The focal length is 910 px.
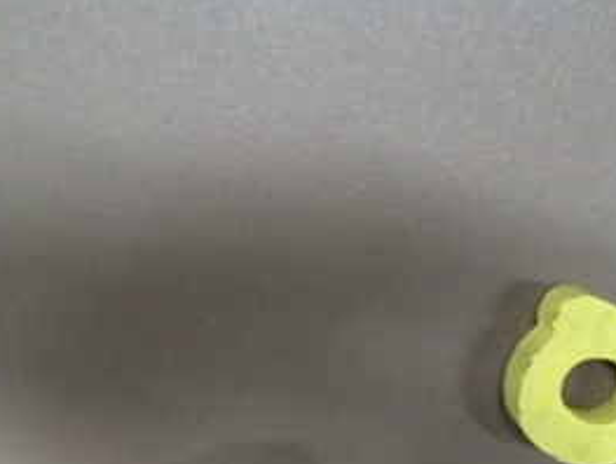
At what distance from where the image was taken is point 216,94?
5.10 inches

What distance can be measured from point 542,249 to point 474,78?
0.027m

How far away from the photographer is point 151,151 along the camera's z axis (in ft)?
0.427

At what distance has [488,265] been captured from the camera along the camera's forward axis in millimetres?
136

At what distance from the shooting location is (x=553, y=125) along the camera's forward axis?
0.134 m

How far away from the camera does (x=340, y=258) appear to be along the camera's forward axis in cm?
13.5

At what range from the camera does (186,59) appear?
0.128 metres

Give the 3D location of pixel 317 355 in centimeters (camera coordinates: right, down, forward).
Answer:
(0.1, 1.9, 13.7)

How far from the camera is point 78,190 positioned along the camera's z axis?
0.130 meters

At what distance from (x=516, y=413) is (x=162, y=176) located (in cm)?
6.3

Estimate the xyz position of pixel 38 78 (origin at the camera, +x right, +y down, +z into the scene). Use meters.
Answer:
(-0.037, -0.021, 0.127)

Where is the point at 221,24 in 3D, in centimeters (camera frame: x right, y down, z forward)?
(-1.2, -2.8, 12.8)

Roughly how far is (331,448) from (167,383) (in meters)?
0.028

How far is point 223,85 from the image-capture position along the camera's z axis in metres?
0.129

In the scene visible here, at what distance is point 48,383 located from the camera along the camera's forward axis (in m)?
0.135

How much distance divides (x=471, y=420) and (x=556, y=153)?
0.139ft

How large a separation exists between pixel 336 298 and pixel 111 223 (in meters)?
0.035
